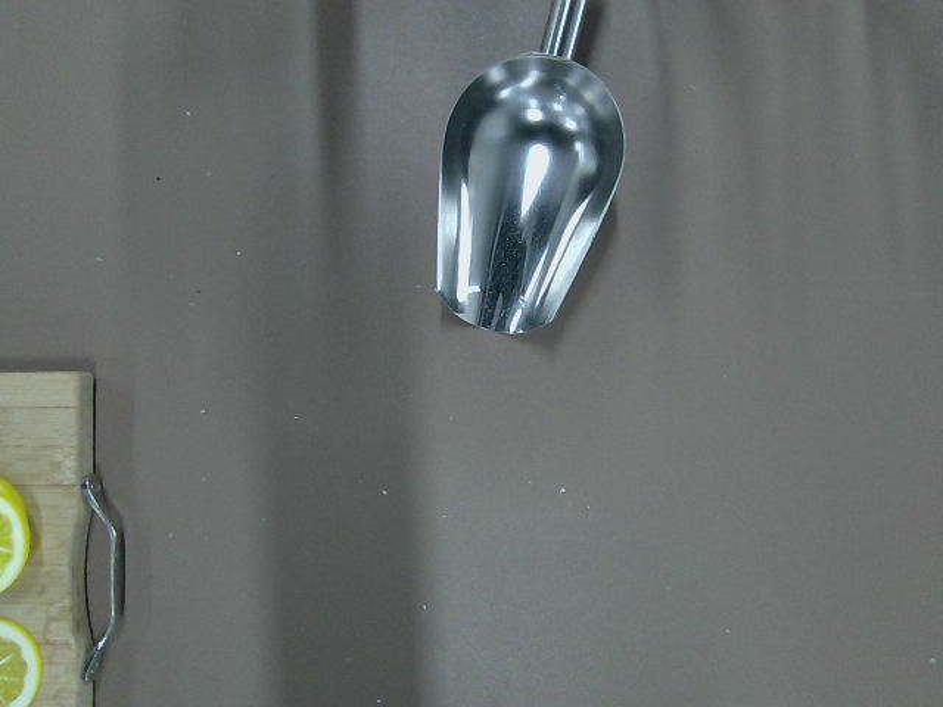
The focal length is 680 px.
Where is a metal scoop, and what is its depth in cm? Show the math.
Location: (532, 153)
Edges: (444, 152), (618, 177)
Apparent span = sqrt((618 - 444)^2 + (177 - 152)^2) = 176 px
Actual span: about 9.1 cm
Distance = focal length * actual span / apparent span = 680 * 9.1 / 176 = 35.2 cm
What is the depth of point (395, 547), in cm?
38.5
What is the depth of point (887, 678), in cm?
36.9
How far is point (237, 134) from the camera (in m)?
0.40
